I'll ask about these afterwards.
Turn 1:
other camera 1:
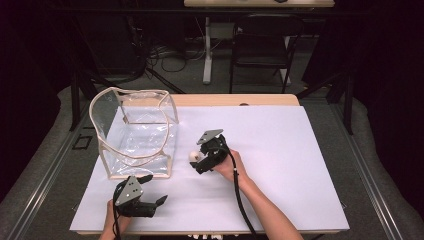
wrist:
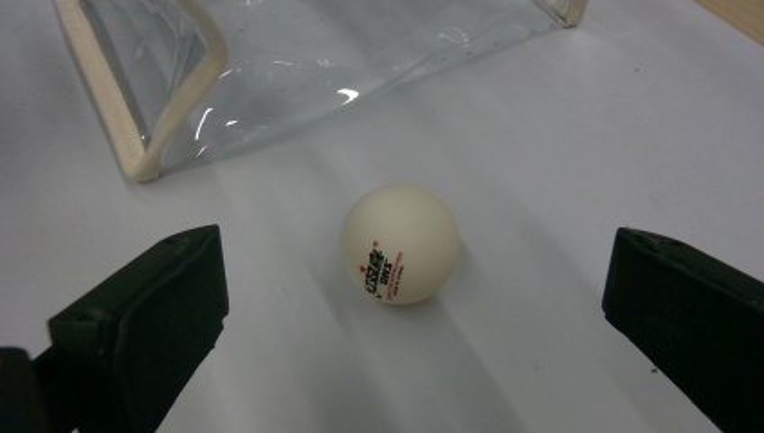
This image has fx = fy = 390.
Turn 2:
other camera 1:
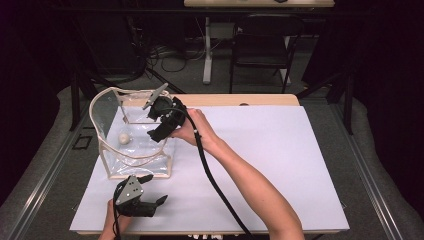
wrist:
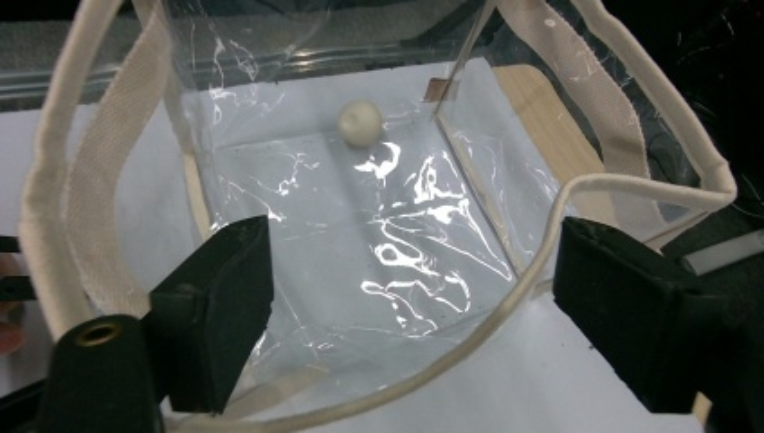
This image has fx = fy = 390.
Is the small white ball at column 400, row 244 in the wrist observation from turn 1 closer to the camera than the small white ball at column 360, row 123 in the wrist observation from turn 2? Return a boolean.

True

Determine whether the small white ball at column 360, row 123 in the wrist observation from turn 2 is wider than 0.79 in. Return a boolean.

True

